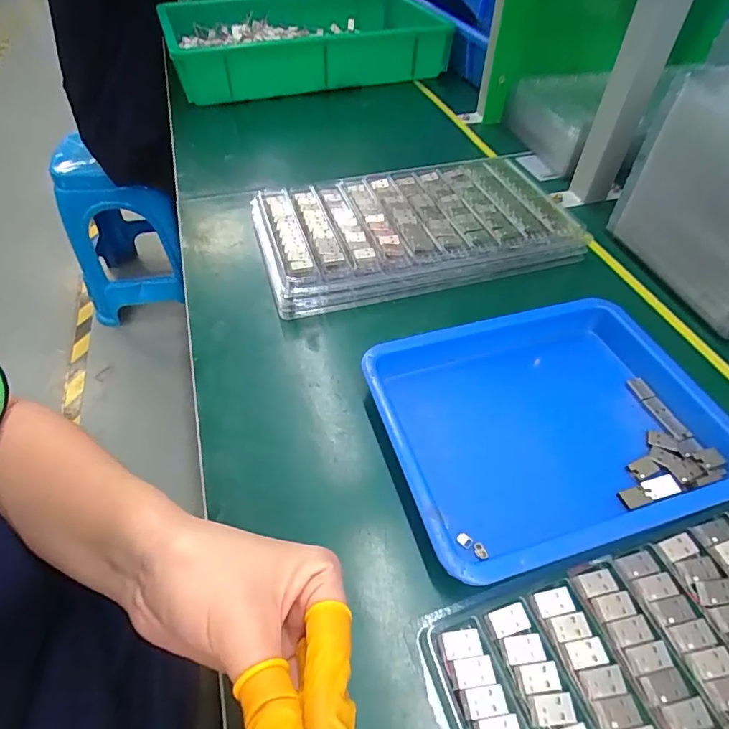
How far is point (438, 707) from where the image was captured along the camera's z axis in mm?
221

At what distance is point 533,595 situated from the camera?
249mm

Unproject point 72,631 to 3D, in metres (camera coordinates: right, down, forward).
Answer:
(-0.190, 0.173, 0.303)

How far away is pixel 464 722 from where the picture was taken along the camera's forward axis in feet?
0.702

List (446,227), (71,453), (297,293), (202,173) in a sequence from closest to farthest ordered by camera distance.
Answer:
(71,453), (297,293), (446,227), (202,173)

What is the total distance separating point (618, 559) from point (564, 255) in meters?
0.283

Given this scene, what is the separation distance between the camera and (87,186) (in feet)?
3.970

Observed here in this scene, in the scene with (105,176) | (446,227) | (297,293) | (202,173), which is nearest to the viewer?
(297,293)

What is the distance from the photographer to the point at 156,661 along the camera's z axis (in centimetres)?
31.1

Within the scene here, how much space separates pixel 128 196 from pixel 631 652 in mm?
1380

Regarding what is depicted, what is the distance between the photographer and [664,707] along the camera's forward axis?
217mm

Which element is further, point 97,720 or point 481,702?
point 97,720

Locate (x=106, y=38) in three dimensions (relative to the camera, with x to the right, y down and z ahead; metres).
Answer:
(-0.498, -0.630, 0.900)

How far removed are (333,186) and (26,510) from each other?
15.22 inches

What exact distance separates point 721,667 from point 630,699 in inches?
2.01

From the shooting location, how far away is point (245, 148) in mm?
814

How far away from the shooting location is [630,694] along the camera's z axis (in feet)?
0.721

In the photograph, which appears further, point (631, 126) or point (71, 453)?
point (631, 126)

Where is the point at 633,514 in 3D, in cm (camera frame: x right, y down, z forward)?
(15.1, 8.4, 26.2)

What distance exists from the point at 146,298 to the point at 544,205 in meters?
1.289

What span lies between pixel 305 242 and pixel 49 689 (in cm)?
36.7

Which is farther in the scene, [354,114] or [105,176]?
[105,176]

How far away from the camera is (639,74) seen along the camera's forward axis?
41.4cm
